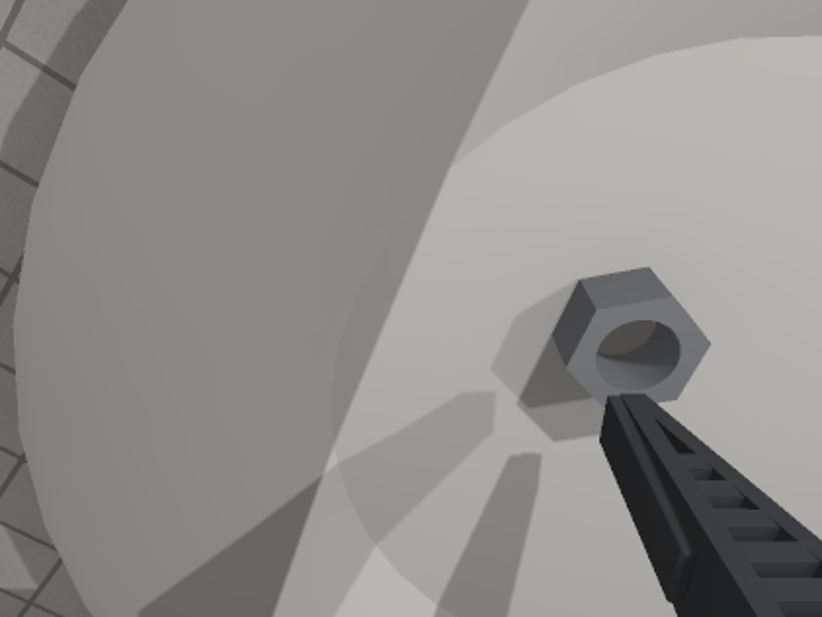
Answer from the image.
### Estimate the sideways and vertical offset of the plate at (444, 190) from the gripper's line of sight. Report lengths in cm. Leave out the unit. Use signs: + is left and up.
(-2.3, +2.8)

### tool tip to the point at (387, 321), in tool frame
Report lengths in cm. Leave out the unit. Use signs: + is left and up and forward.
(-1.5, +0.5, +1.9)

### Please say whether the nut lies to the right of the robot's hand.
Yes

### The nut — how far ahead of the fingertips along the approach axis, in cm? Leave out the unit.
1.4

